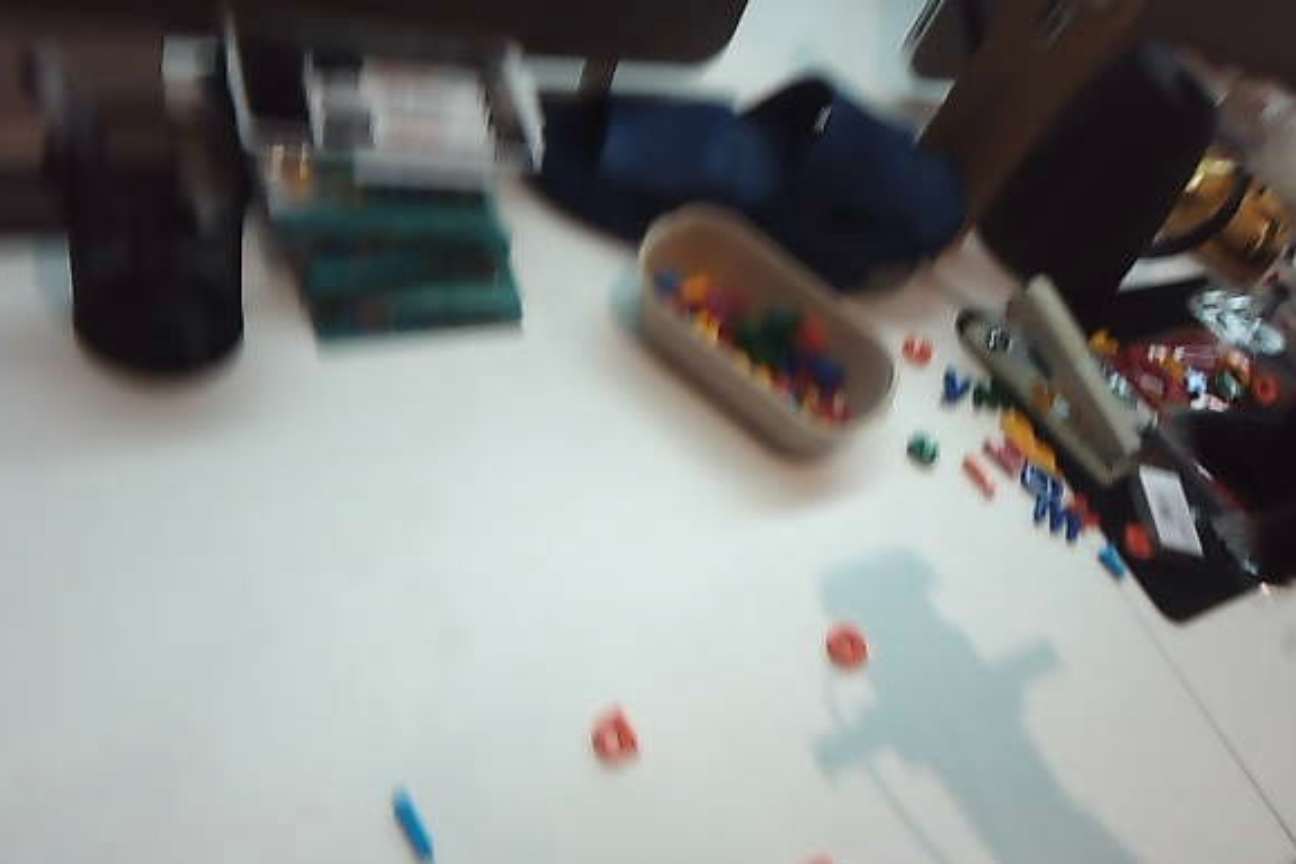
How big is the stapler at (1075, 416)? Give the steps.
Actual span ≈ 15.8 cm
Endpoints: (1007, 313), (1117, 479)
Apparent span = √((1117 - 1007)² + (479 - 313)²) = 199 px
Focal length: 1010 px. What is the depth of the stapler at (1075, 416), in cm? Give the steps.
Distance from the camera = focal length · actual span / apparent span = 1010 · 15.8 / 199 = 80.2 cm
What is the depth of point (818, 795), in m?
0.545
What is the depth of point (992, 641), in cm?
64.7
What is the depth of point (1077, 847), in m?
0.581
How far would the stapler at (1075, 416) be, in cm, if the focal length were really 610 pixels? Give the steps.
Distance from the camera = focal length · actual span / apparent span = 610 · 15.8 / 199 = 48.4 cm
